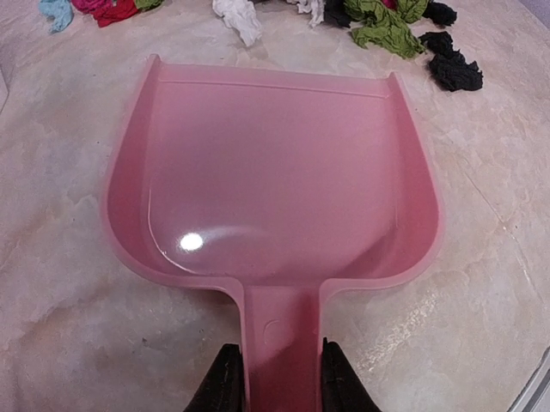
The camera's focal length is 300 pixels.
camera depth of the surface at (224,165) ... 0.141 metres.
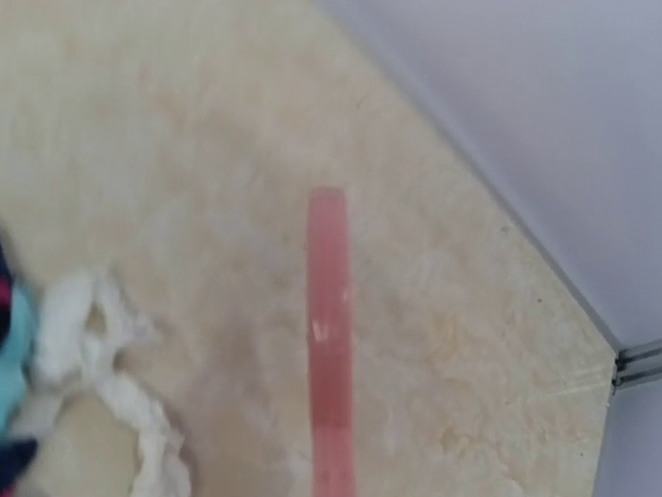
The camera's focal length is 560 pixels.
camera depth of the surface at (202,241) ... 0.300 metres.
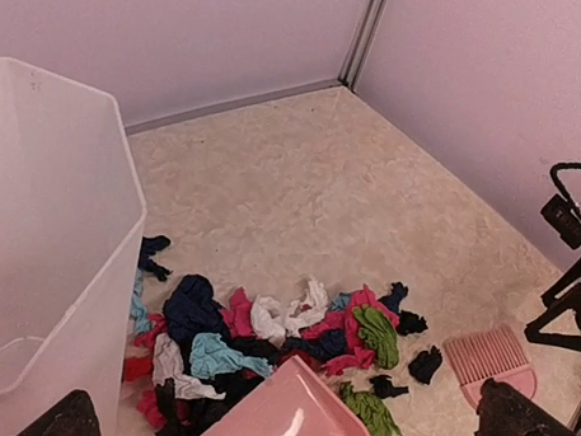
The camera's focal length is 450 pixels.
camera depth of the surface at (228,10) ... 0.641 metres.
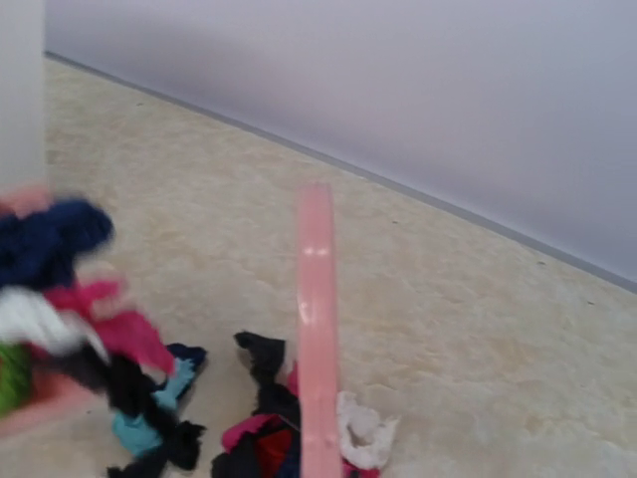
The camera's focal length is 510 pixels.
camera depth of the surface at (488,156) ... 0.578 metres.
